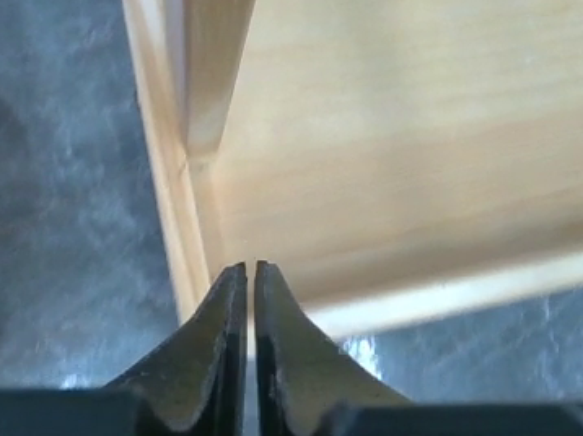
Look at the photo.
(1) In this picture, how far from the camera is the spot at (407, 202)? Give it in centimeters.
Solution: 35.1cm.
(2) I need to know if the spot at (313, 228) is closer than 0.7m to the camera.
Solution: Yes.
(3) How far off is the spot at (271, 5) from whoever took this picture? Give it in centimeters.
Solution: 34.6cm.
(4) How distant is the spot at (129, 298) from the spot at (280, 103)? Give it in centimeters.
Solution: 13.1cm.
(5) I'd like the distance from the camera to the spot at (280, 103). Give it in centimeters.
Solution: 34.4cm.
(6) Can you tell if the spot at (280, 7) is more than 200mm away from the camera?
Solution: Yes.
